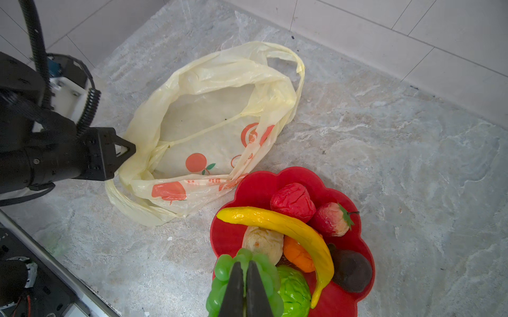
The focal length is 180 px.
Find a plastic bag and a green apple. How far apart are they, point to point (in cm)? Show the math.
Plastic bag: pixel (208, 124), depth ~ 41.1 cm
Green apple: pixel (294, 291), depth ~ 24.8 cm
Gap across the image ~ 29.8 cm
Depth gap = 41.1 - 24.8 = 16.3 cm
Straight-line distance = sqrt(gap across the image**2 + depth gap**2) = sqrt(29.8**2 + 16.3**2) = 34.0 cm
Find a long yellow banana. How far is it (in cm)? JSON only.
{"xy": [283, 227], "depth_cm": 25.6}
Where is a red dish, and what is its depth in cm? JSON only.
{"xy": [258, 189], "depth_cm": 32.6}
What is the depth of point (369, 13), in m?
0.406
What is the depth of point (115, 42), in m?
0.502
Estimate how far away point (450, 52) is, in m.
0.385
